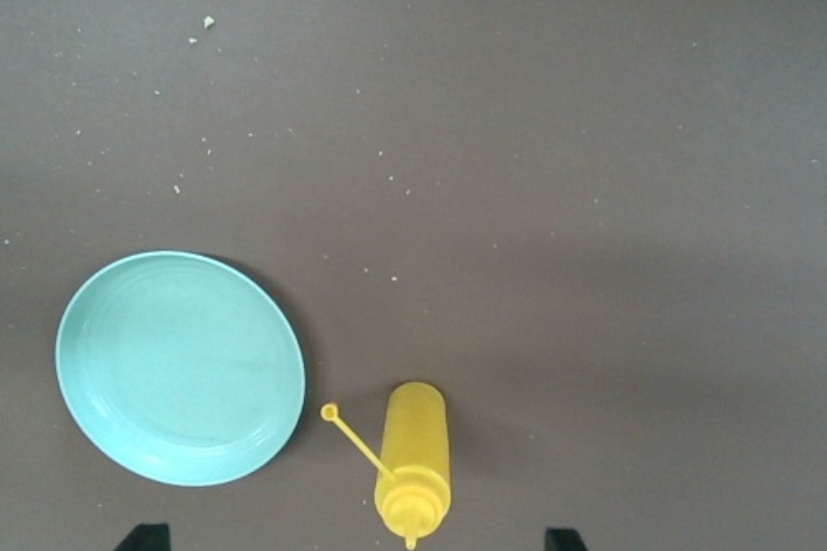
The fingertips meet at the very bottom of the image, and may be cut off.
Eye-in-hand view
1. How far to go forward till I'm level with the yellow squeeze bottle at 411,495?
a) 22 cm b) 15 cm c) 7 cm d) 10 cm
a)
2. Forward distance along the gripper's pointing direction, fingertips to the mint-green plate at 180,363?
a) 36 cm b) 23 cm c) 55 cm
a)
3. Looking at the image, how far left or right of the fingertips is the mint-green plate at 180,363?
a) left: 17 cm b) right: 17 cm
a)
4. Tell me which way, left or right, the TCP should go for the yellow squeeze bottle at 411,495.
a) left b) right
b)
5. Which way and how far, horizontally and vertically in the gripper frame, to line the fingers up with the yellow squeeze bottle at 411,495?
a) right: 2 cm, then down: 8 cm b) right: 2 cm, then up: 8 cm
a)
